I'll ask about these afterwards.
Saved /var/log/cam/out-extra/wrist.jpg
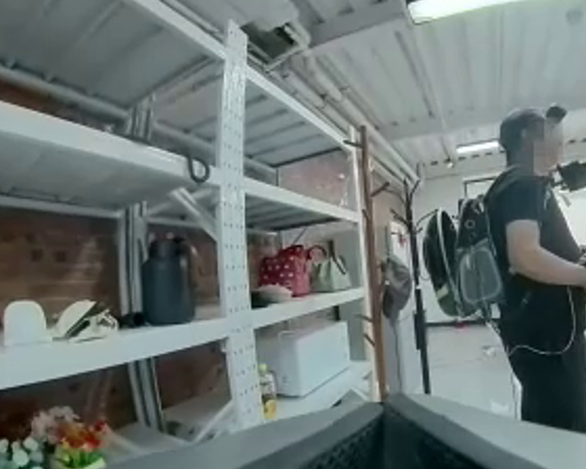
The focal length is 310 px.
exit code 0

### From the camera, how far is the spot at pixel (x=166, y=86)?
That's 116 centimetres.

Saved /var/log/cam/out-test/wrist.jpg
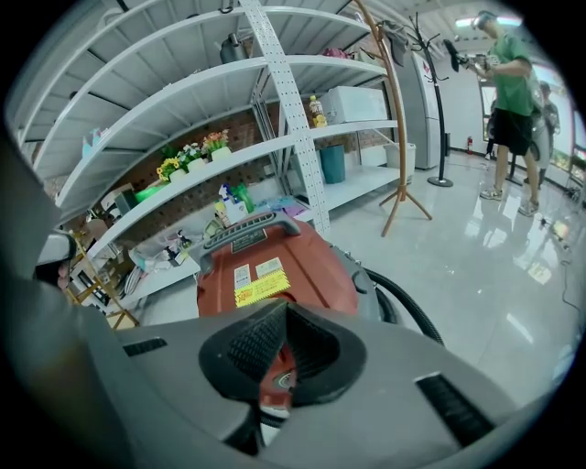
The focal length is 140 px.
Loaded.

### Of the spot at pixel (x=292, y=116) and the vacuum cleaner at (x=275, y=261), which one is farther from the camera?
The spot at pixel (x=292, y=116) is more distant.

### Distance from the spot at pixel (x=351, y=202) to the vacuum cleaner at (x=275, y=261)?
Roughly 116 centimetres.

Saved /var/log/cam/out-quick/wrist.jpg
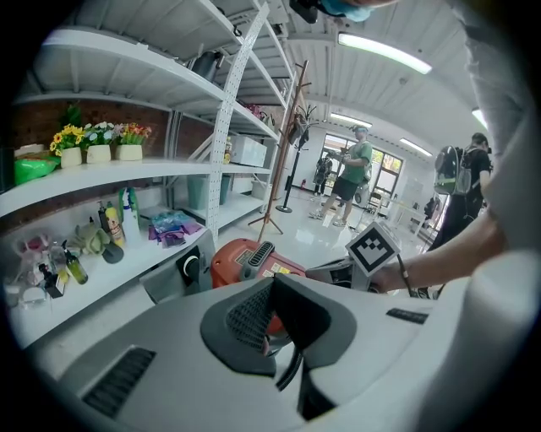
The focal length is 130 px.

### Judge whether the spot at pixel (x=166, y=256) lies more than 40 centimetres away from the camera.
yes

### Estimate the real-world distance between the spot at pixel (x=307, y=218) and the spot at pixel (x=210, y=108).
The distance is about 186 centimetres.

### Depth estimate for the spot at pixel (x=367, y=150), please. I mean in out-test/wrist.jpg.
144 centimetres or so.

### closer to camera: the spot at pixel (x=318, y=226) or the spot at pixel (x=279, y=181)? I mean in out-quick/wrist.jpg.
The spot at pixel (x=318, y=226) is closer to the camera.

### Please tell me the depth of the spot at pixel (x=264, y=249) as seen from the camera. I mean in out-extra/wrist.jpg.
Estimated at 204 centimetres.

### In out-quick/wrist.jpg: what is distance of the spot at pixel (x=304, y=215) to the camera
Close to 215 centimetres.

